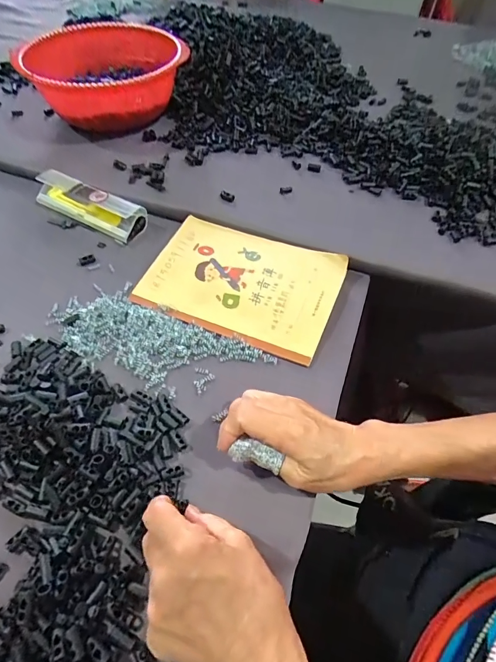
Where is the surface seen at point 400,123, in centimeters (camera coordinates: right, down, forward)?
(24.9, -33.7, 64.4)

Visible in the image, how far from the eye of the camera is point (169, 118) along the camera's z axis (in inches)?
25.17

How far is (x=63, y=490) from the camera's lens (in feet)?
1.03

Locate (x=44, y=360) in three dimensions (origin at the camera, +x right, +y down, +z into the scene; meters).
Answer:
(-0.199, 0.028, 0.388)

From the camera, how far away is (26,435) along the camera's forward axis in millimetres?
334

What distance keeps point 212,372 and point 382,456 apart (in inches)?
6.73

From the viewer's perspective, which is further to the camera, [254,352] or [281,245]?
[281,245]

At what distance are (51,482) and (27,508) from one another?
0.02 metres

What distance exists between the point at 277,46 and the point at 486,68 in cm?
43.9

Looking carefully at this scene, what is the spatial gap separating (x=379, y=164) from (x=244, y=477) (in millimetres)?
461

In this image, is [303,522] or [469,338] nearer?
[303,522]

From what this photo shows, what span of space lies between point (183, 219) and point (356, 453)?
14.10 inches

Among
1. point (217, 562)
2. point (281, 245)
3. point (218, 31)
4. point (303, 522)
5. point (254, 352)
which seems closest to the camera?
point (217, 562)

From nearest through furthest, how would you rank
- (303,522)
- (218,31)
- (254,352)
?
(303,522)
(254,352)
(218,31)

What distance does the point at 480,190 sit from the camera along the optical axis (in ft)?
1.70

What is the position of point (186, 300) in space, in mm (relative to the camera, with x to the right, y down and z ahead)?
(-67, -34, 432)

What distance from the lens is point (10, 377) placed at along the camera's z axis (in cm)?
37.8

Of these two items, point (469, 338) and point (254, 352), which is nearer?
point (254, 352)

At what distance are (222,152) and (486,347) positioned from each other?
1.483 feet

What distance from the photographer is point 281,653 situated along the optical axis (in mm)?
212

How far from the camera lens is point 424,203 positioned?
533mm

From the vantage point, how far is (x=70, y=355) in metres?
0.39

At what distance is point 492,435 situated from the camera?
0.31 m
